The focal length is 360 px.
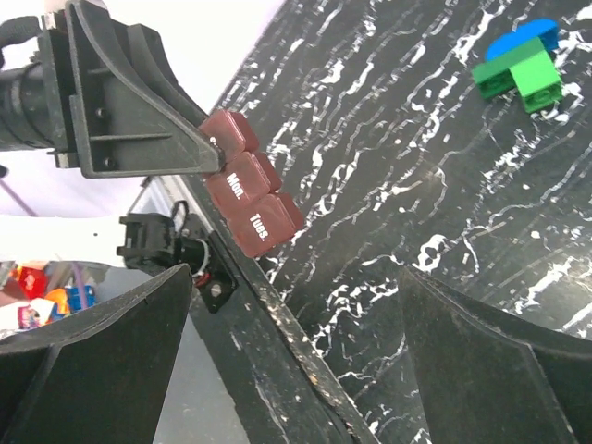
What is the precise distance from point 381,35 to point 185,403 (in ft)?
2.059

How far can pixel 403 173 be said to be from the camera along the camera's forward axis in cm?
43.6

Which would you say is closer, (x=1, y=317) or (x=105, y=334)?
(x=105, y=334)

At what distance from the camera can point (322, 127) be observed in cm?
53.7

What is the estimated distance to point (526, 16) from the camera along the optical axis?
393 millimetres

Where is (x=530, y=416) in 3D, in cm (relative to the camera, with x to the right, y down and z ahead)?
(4.3, 3.5, 6.6)

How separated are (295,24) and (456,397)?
683 mm

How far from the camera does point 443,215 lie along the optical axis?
0.393m

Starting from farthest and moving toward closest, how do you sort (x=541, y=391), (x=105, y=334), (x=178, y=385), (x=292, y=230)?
(x=178, y=385) → (x=292, y=230) → (x=105, y=334) → (x=541, y=391)

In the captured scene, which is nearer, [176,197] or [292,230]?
[292,230]

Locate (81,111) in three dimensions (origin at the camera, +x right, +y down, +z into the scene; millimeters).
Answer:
(-126, -67, 210)

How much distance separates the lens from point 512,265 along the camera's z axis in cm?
34.0

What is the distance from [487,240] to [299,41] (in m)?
0.465

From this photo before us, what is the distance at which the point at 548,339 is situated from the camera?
0.074m

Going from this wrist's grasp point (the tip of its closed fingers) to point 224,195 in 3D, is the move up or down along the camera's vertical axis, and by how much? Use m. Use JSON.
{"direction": "up", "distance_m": 0.038}

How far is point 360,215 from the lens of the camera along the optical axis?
1.504ft

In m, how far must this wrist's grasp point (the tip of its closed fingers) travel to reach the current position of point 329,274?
0.320

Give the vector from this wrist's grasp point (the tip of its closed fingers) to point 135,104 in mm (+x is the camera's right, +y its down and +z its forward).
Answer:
(-95, -92, 68)

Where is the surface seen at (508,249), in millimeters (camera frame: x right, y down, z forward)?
(204, 23, 346)

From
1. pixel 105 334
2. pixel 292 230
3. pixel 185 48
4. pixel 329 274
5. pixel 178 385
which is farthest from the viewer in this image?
pixel 185 48

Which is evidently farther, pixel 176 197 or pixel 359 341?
pixel 176 197

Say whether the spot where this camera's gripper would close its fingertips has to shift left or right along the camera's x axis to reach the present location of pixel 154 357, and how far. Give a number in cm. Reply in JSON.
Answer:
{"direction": "left", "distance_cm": 4.3}

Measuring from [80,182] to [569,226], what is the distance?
82.5 centimetres

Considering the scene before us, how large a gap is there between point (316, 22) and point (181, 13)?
0.251 metres

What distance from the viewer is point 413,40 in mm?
477

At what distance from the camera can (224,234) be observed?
617mm

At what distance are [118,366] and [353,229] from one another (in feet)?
1.273
